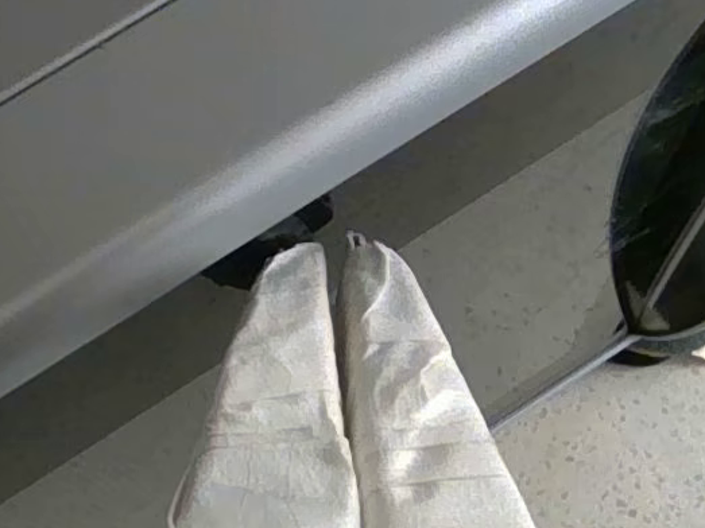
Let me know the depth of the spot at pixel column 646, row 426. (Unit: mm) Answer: Estimated at 367 mm.
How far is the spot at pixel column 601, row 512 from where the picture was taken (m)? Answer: Depth: 0.352 m.
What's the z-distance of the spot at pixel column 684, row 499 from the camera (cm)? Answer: Roughly 35.4 cm from the viewpoint.
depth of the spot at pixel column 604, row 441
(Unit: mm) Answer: Approximately 365 mm.
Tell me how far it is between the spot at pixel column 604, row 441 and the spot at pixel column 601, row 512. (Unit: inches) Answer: Somewhere around 1.1 in.
